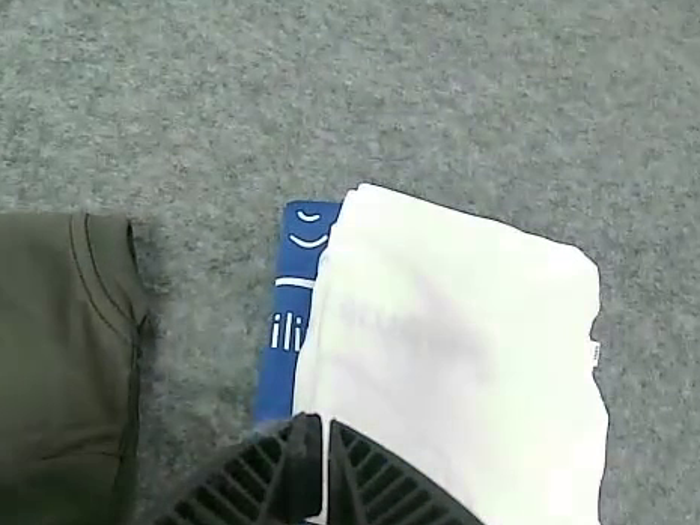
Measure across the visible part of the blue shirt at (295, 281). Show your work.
True size: about 12.0 cm
Opposite edges: (263, 420), (314, 201)
Apparent size = sqrt((314 - 263)^2 + (420 - 201)^2) = 225 px
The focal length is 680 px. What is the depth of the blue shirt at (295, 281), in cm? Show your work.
Distance from the camera = focal length * true size / apparent size = 680 * 12.0 / 225 = 36.3 cm
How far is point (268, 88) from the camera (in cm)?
41.0
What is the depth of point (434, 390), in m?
0.316
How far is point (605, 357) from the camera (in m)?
0.421
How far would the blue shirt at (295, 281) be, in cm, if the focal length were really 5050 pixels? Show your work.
Distance from the camera = focal length * true size / apparent size = 5050 * 12.0 / 225 = 269.3 cm
